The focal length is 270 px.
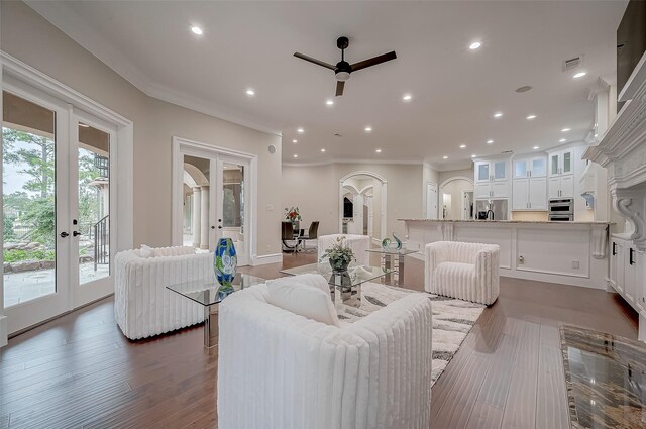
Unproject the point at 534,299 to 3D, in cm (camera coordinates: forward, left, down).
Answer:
(367, -288, 115)

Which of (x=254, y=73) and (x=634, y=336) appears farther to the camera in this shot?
(x=254, y=73)

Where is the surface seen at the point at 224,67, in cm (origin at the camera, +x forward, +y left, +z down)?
(361, 132, -198)

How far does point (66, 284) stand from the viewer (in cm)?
299

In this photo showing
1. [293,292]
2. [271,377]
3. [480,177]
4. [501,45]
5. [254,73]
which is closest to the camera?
[271,377]

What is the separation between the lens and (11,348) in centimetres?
222

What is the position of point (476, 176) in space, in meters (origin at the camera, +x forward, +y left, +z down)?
(8.87, -5.06, -1.26)

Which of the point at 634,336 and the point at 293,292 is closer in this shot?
the point at 293,292

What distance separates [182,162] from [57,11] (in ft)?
7.53

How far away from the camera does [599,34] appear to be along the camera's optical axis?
286cm

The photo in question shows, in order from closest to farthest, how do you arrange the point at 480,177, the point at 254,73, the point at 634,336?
the point at 634,336 → the point at 254,73 → the point at 480,177

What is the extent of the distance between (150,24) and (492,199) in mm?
9122

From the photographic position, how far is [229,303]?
1.30 meters

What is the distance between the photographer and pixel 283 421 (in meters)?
0.98

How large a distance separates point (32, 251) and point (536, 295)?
615 cm

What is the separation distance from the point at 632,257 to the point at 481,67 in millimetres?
2871

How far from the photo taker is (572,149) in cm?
680

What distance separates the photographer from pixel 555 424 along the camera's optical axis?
1498 millimetres

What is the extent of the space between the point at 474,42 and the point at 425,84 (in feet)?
3.29

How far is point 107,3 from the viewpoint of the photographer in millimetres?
2541

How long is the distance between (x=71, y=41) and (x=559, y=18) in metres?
4.97

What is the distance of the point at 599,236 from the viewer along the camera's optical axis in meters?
4.19

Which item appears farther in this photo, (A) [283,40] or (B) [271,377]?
(A) [283,40]
